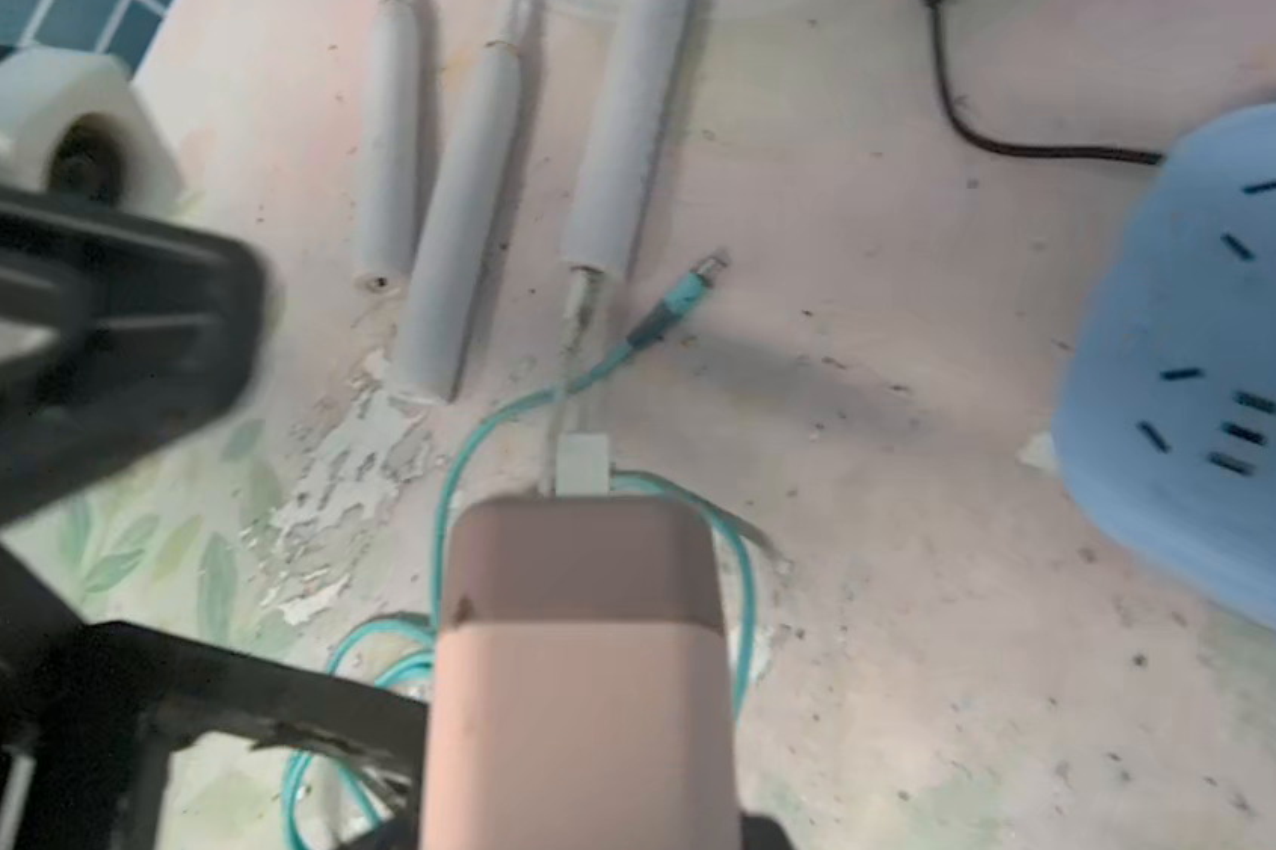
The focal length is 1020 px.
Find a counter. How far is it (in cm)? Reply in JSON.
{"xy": [1133, 835], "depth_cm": 21.4}
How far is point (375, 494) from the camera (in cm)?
38.1
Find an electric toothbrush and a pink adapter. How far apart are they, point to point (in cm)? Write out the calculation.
Electric toothbrush: at (631, 95), depth ≈ 35.9 cm
Pink adapter: at (577, 678), depth ≈ 8.1 cm
Gap across the image ≈ 9.3 cm
Depth gap = 35.9 - 8.1 = 27.8 cm
Distance = sqrt(gap across the image^2 + depth gap^2) = sqrt(9.3^2 + 27.8^2) = 29.3 cm
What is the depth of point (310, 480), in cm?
40.4
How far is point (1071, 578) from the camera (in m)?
0.237
